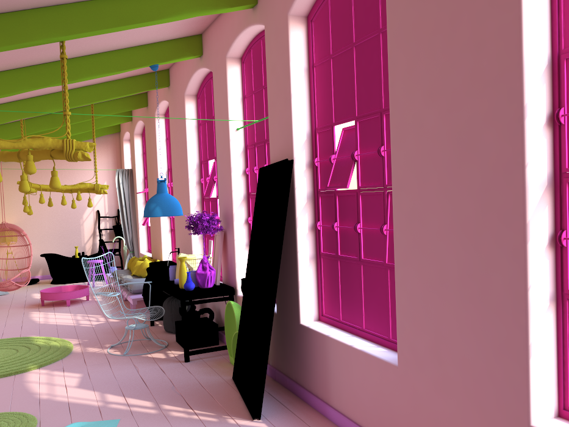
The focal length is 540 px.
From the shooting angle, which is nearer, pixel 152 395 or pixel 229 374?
pixel 152 395

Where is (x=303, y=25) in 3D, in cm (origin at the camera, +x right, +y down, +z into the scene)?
(17, -172, 498)

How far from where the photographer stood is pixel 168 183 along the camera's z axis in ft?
34.9

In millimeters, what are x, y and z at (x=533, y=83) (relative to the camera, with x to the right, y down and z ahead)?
(1206, -626, 2606)

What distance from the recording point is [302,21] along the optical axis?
4971 millimetres

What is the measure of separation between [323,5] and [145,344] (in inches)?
190

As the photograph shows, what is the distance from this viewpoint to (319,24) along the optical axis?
190 inches

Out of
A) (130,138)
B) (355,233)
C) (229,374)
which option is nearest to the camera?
(355,233)

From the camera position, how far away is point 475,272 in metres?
2.92

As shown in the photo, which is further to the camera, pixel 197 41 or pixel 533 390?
pixel 197 41

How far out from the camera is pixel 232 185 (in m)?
6.58

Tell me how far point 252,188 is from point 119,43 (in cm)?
239

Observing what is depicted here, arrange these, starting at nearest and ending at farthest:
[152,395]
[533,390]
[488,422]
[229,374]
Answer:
[533,390], [488,422], [152,395], [229,374]

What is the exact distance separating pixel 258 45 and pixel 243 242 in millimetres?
2316

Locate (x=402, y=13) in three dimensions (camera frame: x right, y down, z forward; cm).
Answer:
(74, -125, 340)

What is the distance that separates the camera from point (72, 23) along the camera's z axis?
4.81m

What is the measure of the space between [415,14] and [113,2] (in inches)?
117

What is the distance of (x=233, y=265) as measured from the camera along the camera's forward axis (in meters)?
6.66

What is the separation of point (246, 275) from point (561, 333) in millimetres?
3438

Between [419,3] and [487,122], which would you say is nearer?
[487,122]

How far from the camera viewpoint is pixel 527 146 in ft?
8.52

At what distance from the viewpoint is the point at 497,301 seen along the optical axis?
2782 mm

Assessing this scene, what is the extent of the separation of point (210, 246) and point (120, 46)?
3.07 meters
